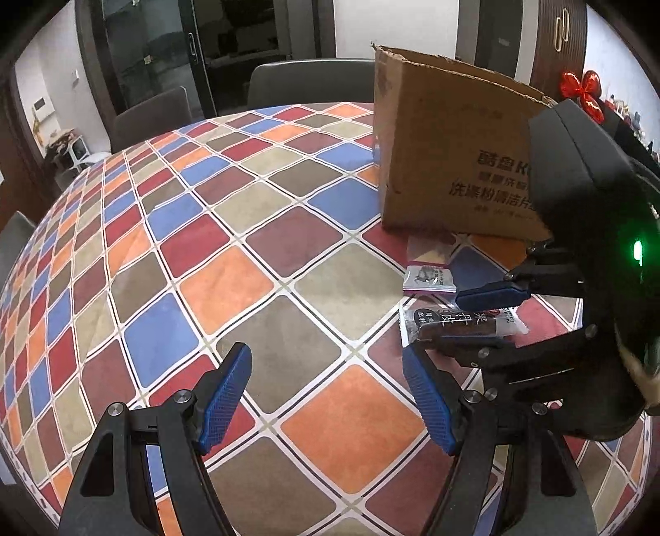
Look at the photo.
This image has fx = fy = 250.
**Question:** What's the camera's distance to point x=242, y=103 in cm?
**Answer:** 257.1

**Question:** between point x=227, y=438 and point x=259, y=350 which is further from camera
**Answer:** point x=259, y=350

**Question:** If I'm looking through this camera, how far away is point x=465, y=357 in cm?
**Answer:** 12.8

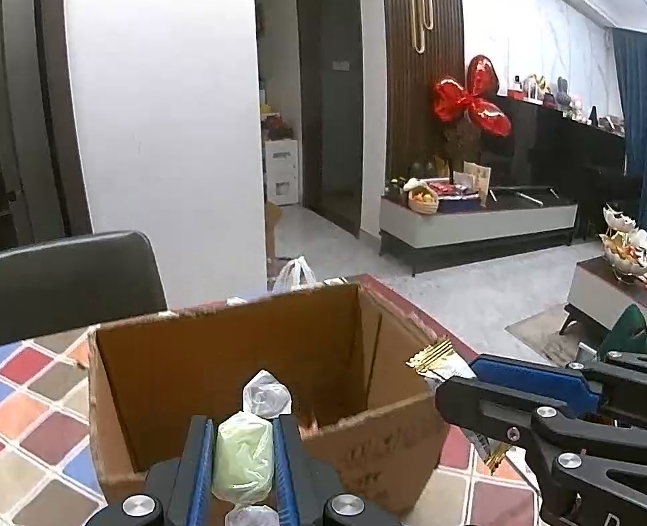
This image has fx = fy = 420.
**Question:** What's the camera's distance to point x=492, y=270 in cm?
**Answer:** 261.9

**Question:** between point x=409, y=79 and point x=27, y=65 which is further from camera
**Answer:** point x=409, y=79

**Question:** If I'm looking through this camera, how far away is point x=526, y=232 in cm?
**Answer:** 285.4

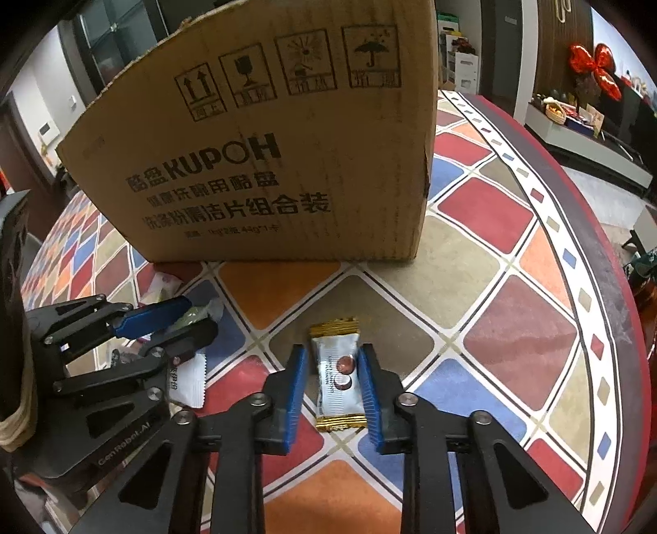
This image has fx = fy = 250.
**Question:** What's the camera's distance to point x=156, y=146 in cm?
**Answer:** 8.7

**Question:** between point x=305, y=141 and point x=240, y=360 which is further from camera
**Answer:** point x=240, y=360

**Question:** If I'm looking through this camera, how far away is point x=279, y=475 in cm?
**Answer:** 10.0

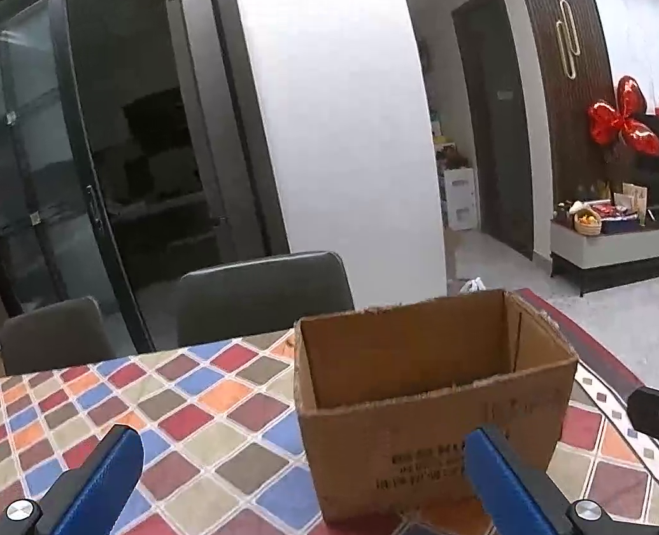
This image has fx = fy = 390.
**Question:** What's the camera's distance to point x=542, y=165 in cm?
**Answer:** 230.9

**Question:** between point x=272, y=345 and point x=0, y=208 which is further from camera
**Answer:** point x=0, y=208

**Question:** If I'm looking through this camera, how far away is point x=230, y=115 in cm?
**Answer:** 137.4

